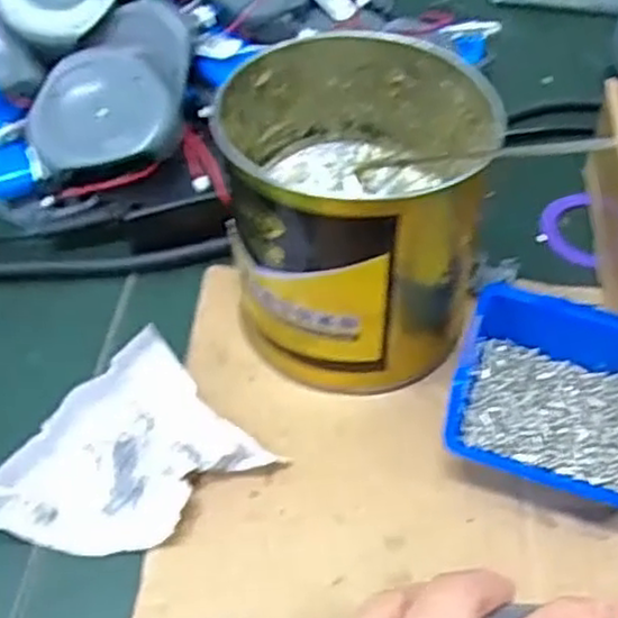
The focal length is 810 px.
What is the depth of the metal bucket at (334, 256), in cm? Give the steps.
Opposite edges: (356, 31), (356, 395)
True span ≈ 17.3 cm
Apparent span = 395 - 31 = 364 px
Depth = focal length × true span / apparent span = 810 × 17.3 / 364 = 38.5 cm
